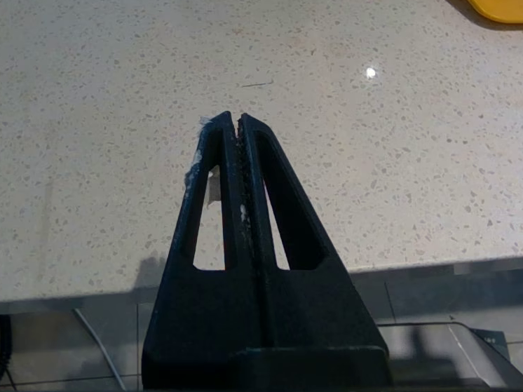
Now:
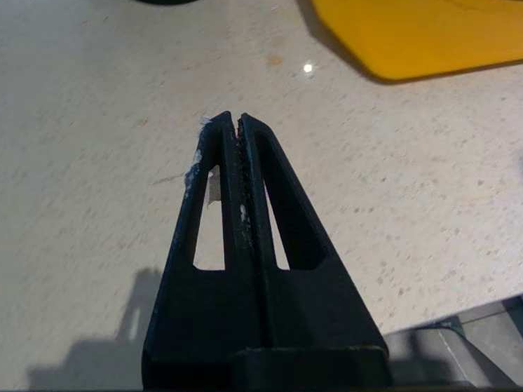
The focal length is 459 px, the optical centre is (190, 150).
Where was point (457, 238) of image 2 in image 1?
out of view
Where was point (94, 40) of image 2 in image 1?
out of view
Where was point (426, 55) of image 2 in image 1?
out of view
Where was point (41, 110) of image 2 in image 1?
[137, 9]
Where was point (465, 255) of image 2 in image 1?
out of view
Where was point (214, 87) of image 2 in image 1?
[311, 9]
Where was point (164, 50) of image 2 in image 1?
out of view
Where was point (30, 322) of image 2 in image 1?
[109, 190]
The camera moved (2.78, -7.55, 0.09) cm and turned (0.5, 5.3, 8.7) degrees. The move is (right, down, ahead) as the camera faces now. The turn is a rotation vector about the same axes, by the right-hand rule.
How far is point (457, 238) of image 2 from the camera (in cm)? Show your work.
Same point in image 1: out of view, so can't triangulate
Estimated depth ≈ 33.1 cm
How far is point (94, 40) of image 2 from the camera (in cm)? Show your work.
Same point in image 1: out of view, so can't triangulate
Estimated depth ≈ 43.9 cm
